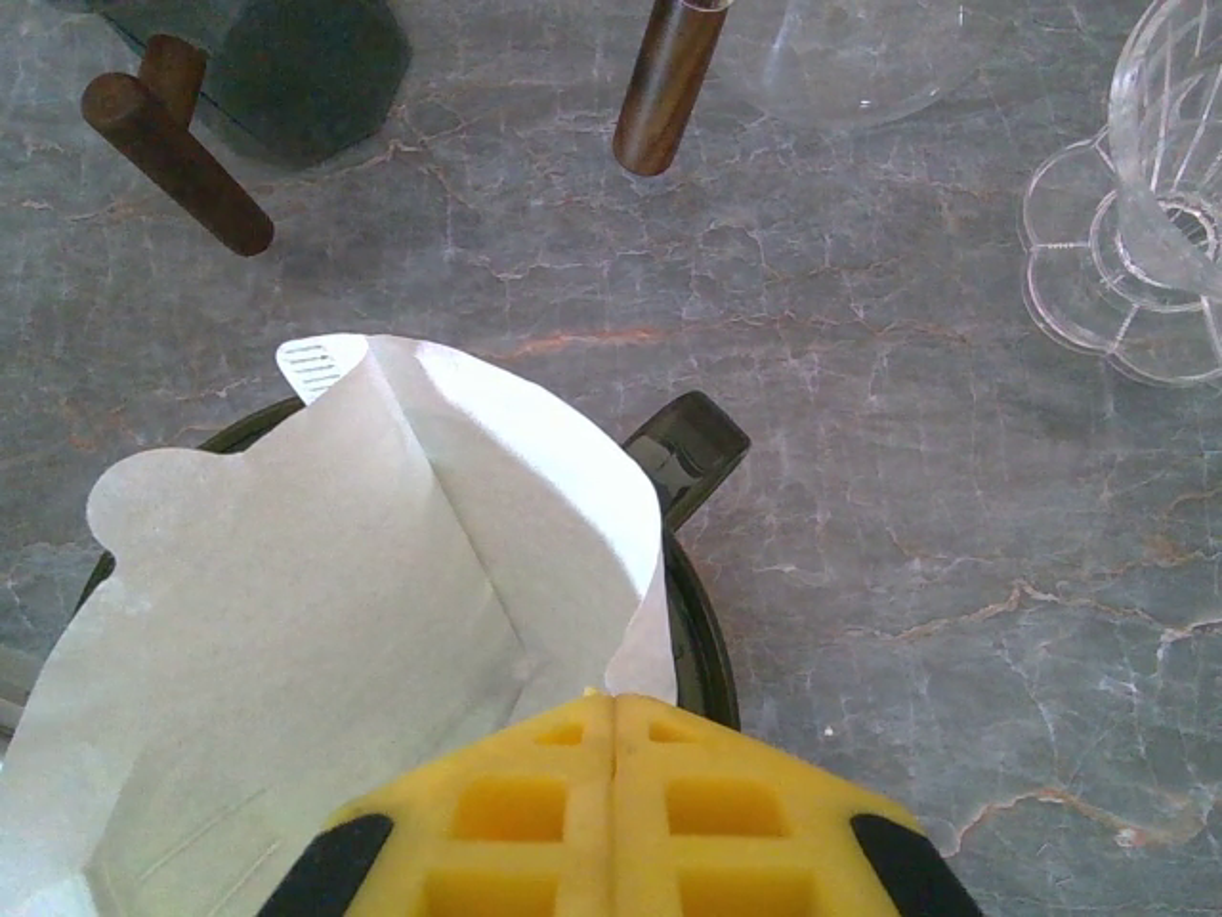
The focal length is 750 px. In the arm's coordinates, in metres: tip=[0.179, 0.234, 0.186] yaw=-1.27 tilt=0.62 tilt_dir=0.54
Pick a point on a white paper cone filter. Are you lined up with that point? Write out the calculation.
White paper cone filter: pixel (344, 631)
Going straight down, the gripper lands at: (703, 623)
Offset right in the picture ≈ -0.045 m
Offset up in the picture ≈ 0.011 m
Picture right, in the arm's axes = (cos(yaw), sin(yaw)) = (cos(-1.27), sin(-1.27)) = (0.296, -0.955)
Picture up, in the arm's axes = (-sin(yaw), cos(yaw)) = (0.955, 0.296)
Move = offset right × picture right + offset up × picture up = -0.045 × (0.296, -0.955) + 0.011 × (0.955, 0.296) = (-0.003, 0.046) m
Target = tip + move = (0.179, 0.234) + (-0.003, 0.046) = (0.176, 0.280) m
Length of the move = √((-0.003)² + 0.046²) = 0.046 m
Lined up (within 0.02 m)? 0.046 ≥ 0.02, so no
